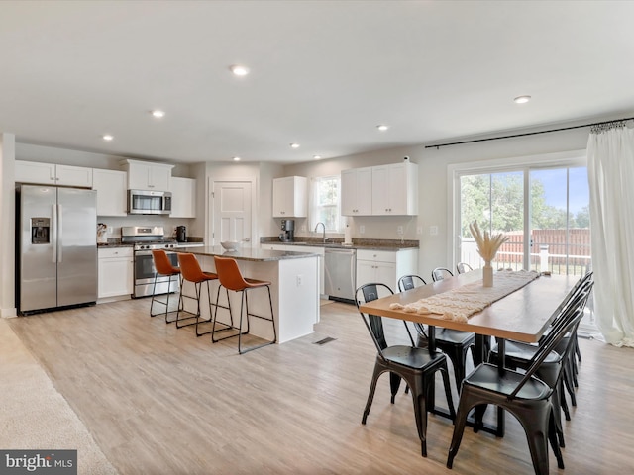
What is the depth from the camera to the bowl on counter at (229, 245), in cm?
455.7
